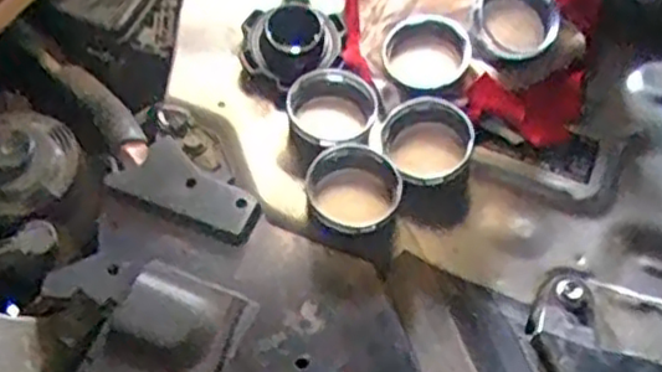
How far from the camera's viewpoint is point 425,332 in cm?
39.7

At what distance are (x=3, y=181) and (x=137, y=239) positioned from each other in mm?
94

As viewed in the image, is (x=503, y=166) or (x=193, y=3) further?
(x=193, y=3)

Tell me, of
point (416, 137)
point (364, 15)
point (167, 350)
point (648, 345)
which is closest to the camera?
point (167, 350)

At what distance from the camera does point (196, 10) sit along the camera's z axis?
0.52 metres

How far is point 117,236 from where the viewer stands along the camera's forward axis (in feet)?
1.36

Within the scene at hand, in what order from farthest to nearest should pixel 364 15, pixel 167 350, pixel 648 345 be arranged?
pixel 364 15 → pixel 648 345 → pixel 167 350

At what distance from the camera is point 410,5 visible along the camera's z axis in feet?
1.66

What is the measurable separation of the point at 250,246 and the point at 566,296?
6.54 inches

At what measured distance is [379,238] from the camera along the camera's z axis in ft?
1.39

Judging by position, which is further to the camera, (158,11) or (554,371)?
(158,11)

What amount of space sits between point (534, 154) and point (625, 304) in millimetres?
99

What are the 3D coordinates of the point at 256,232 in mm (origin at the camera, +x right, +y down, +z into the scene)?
(-39, 24, 416)

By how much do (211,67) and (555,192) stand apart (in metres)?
0.22

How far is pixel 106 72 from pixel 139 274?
17.7 cm

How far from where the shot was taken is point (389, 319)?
0.39 metres

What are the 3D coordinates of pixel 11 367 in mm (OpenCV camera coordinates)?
(-158, 90, 395)

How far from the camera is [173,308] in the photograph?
1.272 ft

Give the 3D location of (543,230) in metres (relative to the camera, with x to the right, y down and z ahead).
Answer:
(0.117, 0.024, 0.439)

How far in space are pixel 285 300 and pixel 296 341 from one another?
0.88 inches

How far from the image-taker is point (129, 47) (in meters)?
0.53

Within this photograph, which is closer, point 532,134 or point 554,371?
point 554,371

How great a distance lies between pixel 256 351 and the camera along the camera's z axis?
1.255 feet
